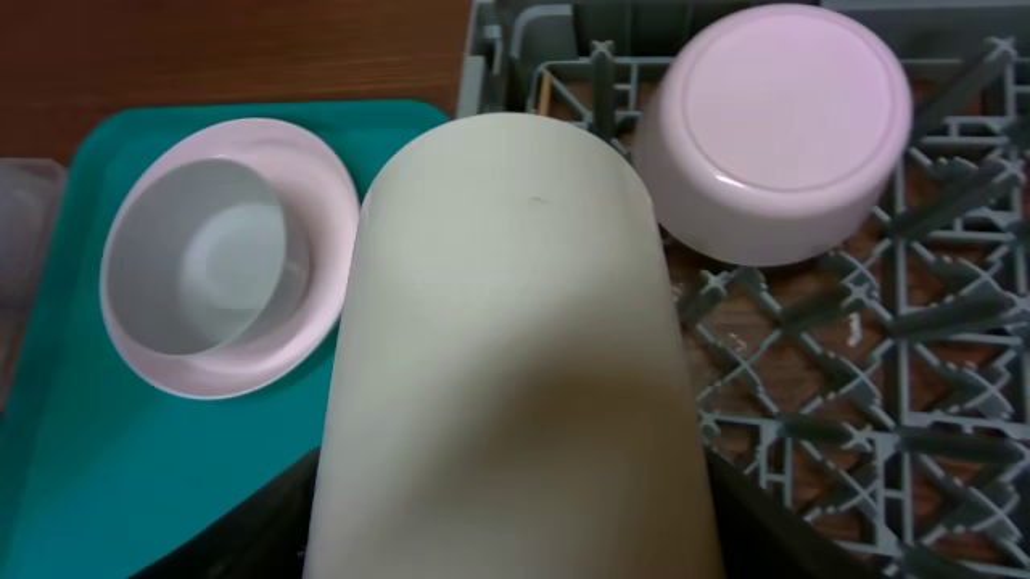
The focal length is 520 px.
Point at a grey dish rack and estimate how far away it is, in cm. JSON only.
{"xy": [906, 428], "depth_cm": 24.4}
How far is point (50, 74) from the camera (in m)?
0.432
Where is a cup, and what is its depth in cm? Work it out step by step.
Location: (770, 139)
Endpoints: (668, 73), (878, 196)
Size in pixels = sqrt((878 - 668)^2 + (196 - 73)^2) = 243 px
Physical size: about 9.9 cm
Distance from the camera = focal length * physical size / size in pixels = 520 * 9.9 / 243 = 21.2 cm
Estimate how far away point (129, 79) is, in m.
0.414
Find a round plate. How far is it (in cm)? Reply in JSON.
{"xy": [266, 143], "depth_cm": 35.7}
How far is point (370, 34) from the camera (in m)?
0.380
